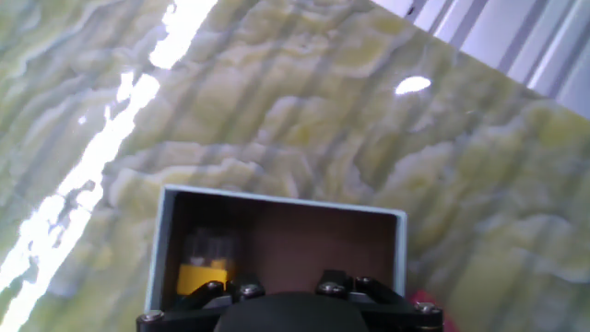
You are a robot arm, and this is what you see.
How much distance separates the camera from point (130, 43)? -> 34 centimeters.
Give the 3D distance separating point (119, 275) and point (399, 42). -> 28 centimeters.
Could you estimate how far point (230, 41) is from the camera? -> 33 centimeters.
Point (399, 42) is how far from the camera? -> 32 centimeters.
Give me the range from the camera to point (119, 275). -> 32 centimeters.
What is the Euclidean distance between point (561, 80) and point (230, 41)? -> 25 centimeters.
What depth does the camera see point (561, 80) at? -> 31 centimeters.
Give the depth of point (432, 271) relative to the camera. -> 30 centimeters.
